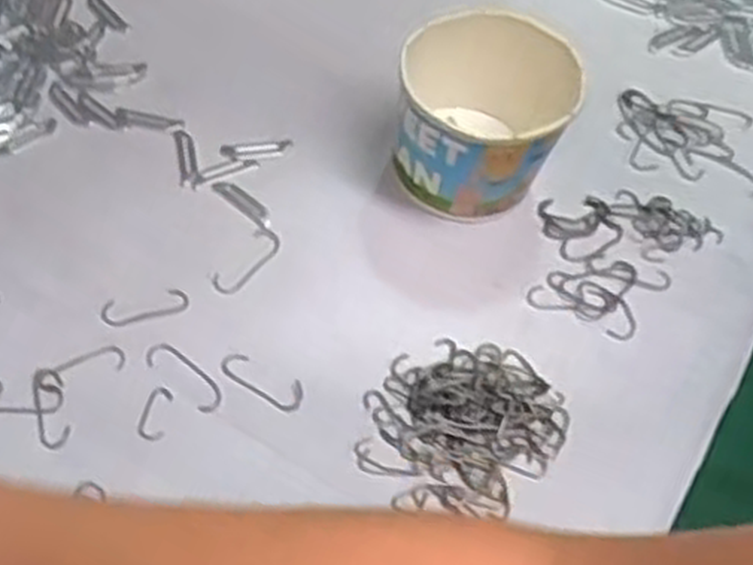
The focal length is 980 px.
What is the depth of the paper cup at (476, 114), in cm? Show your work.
Edges: (488, 10), (488, 217)
Real size ≈ 11.2 cm
Size in the image = 217 − 10 = 207 px
Distance = focal length × real size / size in the image = 980 × 11.2 / 207 = 53.0 cm
